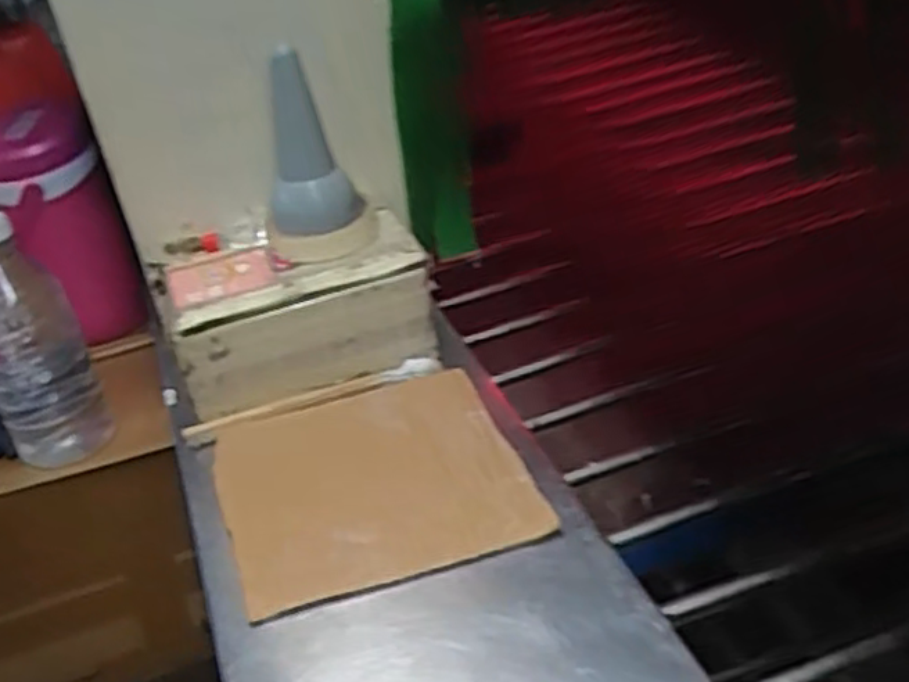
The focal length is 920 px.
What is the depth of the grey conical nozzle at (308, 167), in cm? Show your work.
Opposite edges: (274, 51), (369, 245)
True size ≈ 15.8 cm
Size in the image = √((369 - 274)² + (245 - 51)²) = 216 px
Depth = focal length × true size / size in the image = 920 × 15.8 / 216 = 67.3 cm
